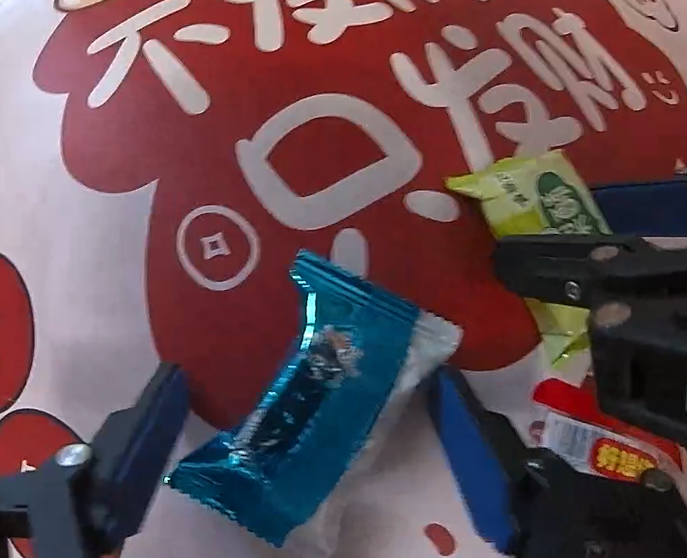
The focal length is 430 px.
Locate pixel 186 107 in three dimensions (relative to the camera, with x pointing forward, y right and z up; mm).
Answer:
(145, -59, 65)

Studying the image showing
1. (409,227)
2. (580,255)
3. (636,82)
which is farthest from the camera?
(636,82)

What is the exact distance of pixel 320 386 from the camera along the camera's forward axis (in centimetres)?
10.1

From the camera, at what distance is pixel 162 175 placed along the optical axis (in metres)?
0.137

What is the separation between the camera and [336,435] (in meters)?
0.098

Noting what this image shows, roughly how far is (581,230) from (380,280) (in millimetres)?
69

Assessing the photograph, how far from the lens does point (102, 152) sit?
0.452 ft

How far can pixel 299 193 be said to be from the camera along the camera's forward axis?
139 mm

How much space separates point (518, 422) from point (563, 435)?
1.7 cm

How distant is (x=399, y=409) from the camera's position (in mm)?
110

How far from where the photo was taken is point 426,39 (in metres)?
0.165

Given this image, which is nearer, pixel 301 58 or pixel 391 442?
pixel 391 442

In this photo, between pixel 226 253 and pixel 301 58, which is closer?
pixel 226 253

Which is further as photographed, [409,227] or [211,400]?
[409,227]

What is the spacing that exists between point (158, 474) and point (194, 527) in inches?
1.35

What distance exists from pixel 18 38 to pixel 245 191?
17.3 cm

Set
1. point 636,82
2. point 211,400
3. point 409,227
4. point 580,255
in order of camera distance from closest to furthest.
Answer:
1. point 580,255
2. point 211,400
3. point 409,227
4. point 636,82

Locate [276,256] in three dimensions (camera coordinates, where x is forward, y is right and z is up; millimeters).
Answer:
(132, -21, 7)

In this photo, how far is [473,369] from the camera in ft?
0.420

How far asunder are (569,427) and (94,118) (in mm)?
208

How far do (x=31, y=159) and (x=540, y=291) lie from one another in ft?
0.614

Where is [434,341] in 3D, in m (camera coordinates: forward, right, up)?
(0.117, 0.026, -0.017)

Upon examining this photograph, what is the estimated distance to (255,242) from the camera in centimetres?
13.3
